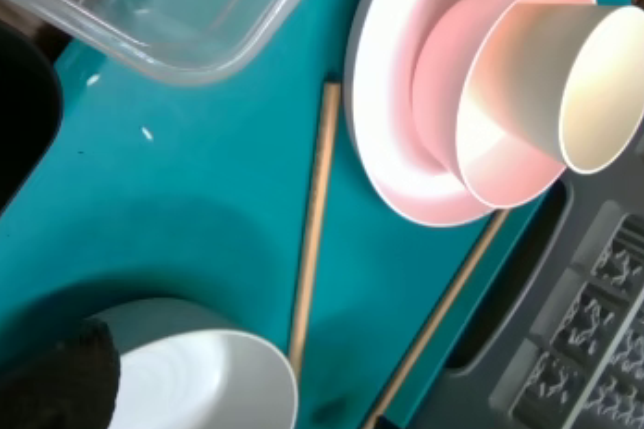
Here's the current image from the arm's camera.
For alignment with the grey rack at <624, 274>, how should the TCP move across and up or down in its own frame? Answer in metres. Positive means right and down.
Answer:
0.138, 0.171
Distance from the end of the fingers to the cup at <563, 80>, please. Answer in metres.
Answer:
0.174
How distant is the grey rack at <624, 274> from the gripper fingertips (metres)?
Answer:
0.321
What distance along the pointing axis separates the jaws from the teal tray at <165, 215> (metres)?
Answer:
0.139
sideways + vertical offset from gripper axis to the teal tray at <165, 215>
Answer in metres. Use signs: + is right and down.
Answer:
-0.100, 0.065
